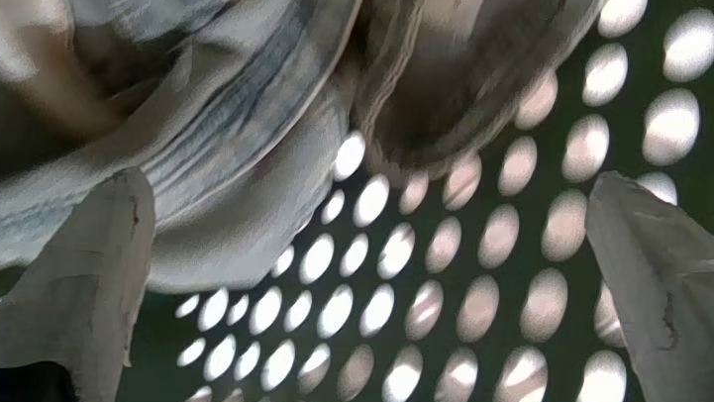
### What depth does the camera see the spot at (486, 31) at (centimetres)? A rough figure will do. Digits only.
22

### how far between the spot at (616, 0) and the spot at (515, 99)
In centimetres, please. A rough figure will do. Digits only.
4

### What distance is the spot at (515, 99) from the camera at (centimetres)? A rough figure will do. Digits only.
20

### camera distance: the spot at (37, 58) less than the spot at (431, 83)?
yep

